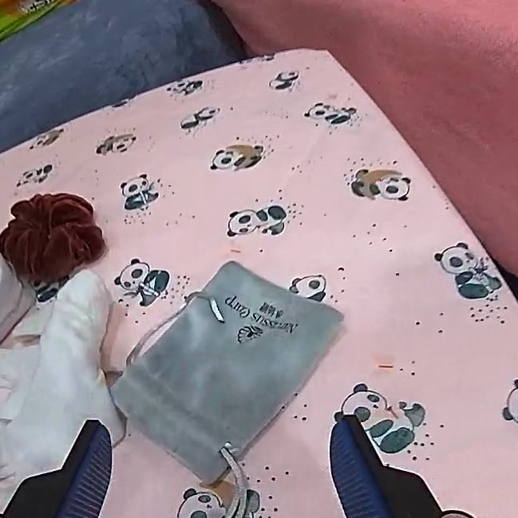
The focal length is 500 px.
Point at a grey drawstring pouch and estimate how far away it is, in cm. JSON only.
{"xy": [246, 342], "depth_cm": 22.6}
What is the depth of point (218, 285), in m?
0.250
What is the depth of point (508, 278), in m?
0.421
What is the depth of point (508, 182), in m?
0.360
